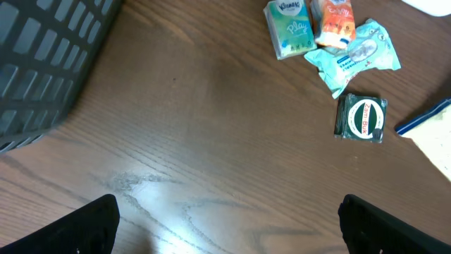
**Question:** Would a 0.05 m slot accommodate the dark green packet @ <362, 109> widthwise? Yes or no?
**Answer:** no

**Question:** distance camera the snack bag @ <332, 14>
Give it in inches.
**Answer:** About 11.3 in from the camera.

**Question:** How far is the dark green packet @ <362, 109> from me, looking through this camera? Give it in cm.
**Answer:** 32.2 cm.

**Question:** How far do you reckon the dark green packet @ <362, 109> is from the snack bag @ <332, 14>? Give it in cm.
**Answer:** 13.6 cm or so.

